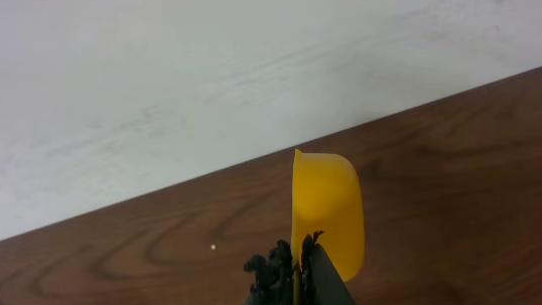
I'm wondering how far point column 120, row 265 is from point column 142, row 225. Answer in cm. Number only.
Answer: 6.2
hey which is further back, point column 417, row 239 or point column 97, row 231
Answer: point column 97, row 231
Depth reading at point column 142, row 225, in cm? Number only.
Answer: 50.8
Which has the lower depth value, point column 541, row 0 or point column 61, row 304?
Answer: point column 541, row 0
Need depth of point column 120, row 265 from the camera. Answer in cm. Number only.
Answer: 48.1
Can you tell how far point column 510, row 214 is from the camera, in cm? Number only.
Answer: 34.8
